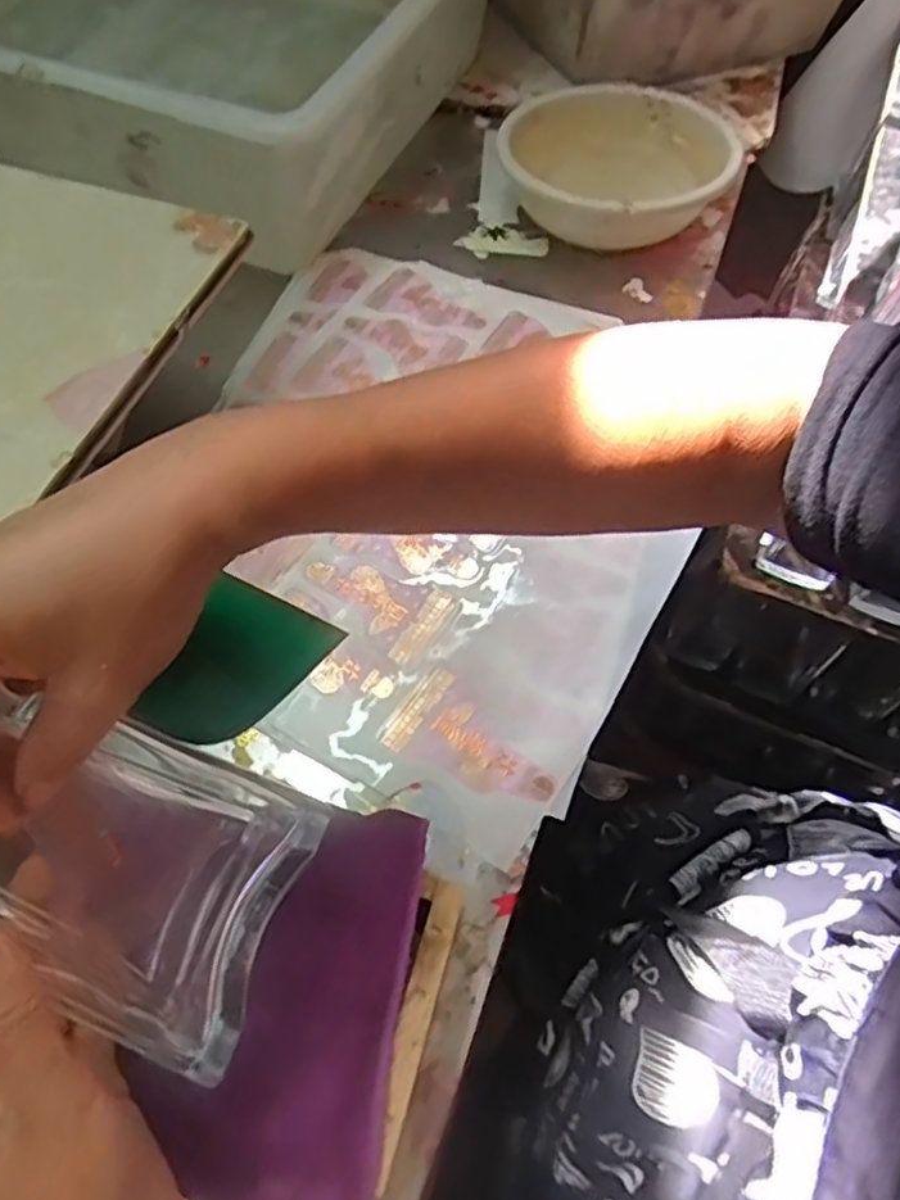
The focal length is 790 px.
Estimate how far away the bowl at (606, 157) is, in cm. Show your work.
Endpoints: (497, 156), (746, 156)
Physical size ≈ 21.3 cm
Apparent size = 746 - 497 = 249 px
Depth = focal length · physical size / apparent size = 790 · 21.3 / 249 = 67.6 cm
